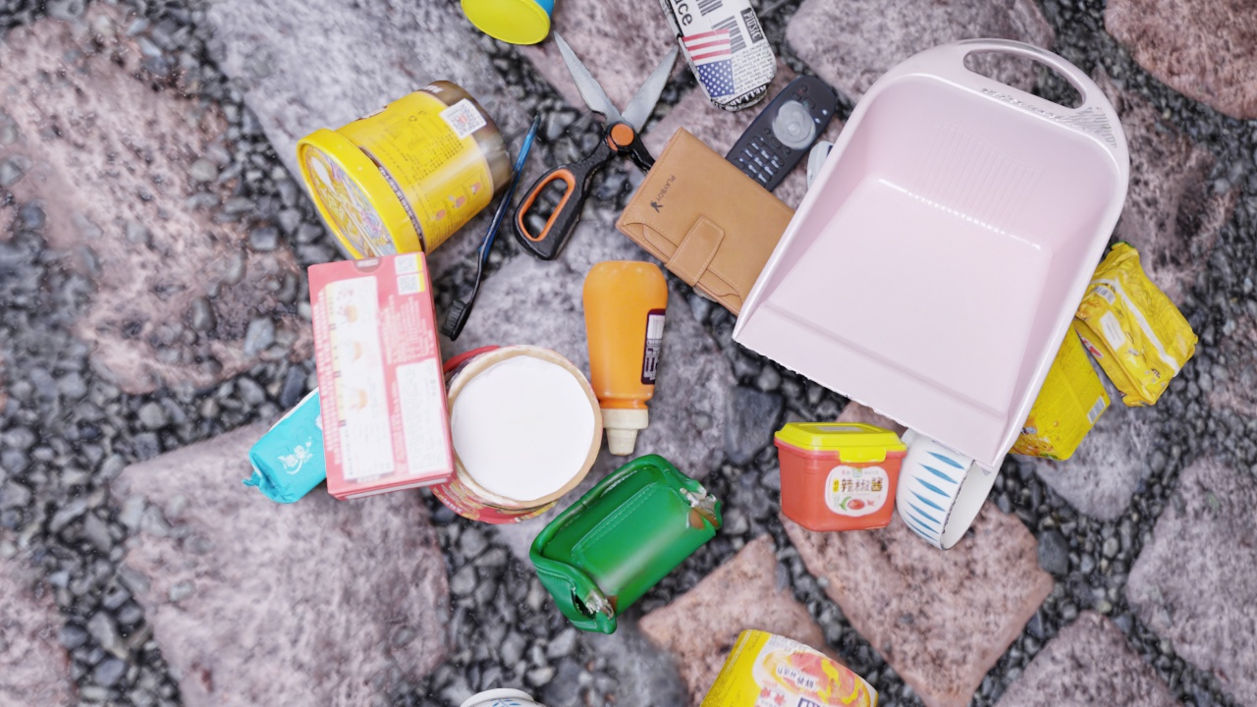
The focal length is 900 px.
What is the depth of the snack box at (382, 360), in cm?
57.2
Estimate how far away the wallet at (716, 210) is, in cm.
72.8
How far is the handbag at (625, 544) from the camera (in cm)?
65.1
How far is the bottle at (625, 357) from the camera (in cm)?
70.0
